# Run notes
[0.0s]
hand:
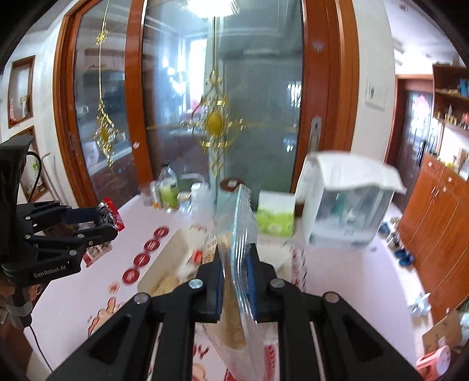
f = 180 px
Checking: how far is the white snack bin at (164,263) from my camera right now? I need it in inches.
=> 16.3
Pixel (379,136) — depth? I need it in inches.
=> 17.4
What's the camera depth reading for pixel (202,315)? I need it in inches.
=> 2.5
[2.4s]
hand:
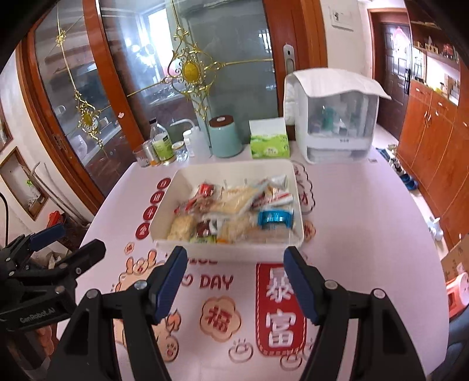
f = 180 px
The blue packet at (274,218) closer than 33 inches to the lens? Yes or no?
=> yes
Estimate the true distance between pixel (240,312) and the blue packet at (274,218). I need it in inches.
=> 8.0
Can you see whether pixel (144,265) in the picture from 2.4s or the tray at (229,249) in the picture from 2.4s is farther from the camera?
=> pixel (144,265) in the picture from 2.4s
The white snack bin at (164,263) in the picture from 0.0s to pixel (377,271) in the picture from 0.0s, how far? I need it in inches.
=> 25.5
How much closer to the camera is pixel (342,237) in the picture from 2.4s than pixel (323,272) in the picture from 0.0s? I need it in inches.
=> 3.7
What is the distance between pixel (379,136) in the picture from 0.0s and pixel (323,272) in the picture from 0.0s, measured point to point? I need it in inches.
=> 19.6
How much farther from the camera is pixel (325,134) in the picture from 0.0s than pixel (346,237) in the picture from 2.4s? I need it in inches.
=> 6.4
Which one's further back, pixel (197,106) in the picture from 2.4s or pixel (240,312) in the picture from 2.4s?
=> pixel (197,106) in the picture from 2.4s
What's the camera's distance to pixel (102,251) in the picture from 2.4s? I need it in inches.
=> 4.5
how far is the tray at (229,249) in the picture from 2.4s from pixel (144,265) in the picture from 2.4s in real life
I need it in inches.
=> 9.6
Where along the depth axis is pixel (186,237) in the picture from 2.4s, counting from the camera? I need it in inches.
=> 15.4
